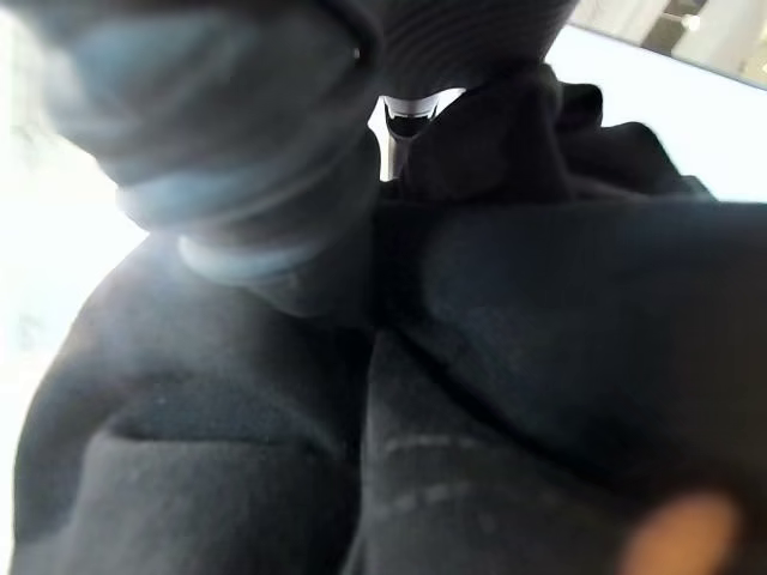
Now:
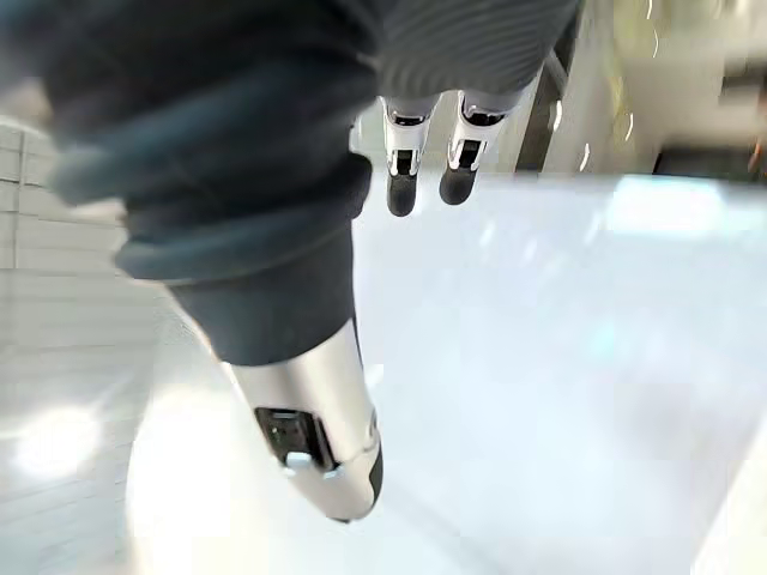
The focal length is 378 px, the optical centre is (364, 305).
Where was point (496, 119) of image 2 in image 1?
on the gripper
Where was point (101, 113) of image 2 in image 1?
moved
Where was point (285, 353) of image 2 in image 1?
moved
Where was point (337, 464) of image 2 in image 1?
moved
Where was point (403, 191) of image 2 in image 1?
moved
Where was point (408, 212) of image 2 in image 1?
moved
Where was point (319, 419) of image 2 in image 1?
moved
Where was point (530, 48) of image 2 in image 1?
on the gripper
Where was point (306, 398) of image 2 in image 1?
moved
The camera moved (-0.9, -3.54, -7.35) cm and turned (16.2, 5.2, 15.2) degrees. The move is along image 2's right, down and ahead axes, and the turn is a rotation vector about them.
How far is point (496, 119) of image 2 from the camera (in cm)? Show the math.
Same point in image 1: it moves with the camera, so can't triangulate
Depth ≈ 10.7 cm
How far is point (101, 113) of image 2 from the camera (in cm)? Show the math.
Same point in image 1: it moved, so can't triangulate
Depth ≈ 4.6 cm
